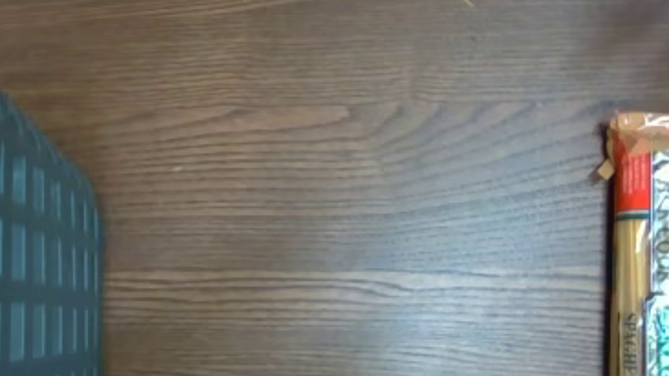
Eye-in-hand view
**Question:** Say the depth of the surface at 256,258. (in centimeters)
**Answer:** 42.6 centimeters.

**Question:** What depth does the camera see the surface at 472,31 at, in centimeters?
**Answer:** Somewhere near 46.3 centimeters.

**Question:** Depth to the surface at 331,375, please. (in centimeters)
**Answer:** Around 40.8 centimeters.

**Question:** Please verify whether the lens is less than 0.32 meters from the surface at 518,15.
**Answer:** no

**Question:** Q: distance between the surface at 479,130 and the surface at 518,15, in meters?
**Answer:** 0.095 meters or so.

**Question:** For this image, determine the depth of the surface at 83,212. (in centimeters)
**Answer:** 37.6 centimeters or so.

